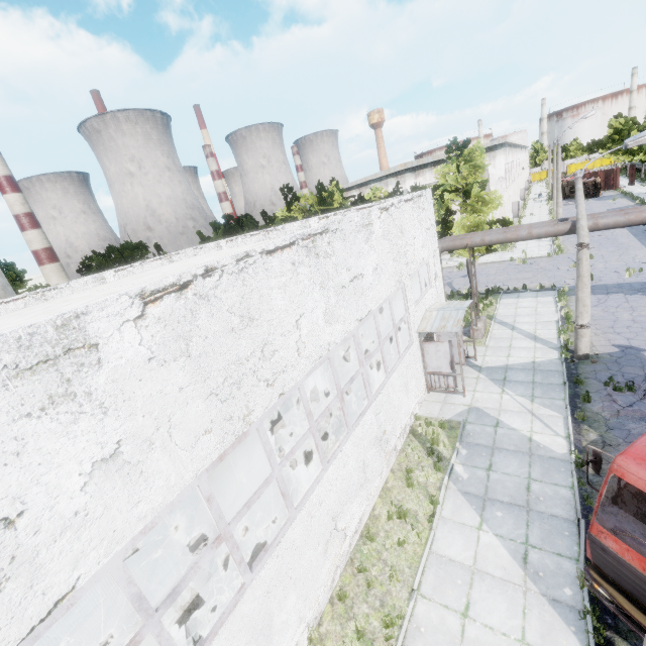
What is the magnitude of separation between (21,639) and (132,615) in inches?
271

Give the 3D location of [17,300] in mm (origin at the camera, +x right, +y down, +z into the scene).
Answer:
(-15790, -1174, 16703)

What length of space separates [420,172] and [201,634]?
38893mm

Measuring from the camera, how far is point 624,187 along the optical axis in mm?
50406

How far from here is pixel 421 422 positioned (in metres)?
12.3

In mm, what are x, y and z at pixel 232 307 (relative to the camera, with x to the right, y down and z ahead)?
(-1490, -258, 5328)

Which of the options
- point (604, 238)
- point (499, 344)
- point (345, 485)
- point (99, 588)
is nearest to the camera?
point (345, 485)

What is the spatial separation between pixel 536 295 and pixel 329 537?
19.9 metres

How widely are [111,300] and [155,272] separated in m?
16.3

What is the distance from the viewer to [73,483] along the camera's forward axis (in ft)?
11.5

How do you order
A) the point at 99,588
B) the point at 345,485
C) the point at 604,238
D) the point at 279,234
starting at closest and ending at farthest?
the point at 345,485 < the point at 99,588 < the point at 279,234 < the point at 604,238

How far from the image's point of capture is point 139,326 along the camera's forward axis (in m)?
4.10

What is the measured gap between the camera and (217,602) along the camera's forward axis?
797cm

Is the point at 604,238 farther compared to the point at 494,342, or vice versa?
the point at 604,238

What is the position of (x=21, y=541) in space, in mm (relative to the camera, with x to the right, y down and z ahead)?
(-2944, 2135, 3156)

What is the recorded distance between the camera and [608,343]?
14023mm

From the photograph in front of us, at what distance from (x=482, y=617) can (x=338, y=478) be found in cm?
383

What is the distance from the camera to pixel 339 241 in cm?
814

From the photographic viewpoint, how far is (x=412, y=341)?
1257 centimetres

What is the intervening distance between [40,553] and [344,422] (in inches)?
244

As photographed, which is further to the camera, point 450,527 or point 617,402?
point 617,402

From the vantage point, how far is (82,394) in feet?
11.8

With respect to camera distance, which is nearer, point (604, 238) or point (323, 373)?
point (323, 373)
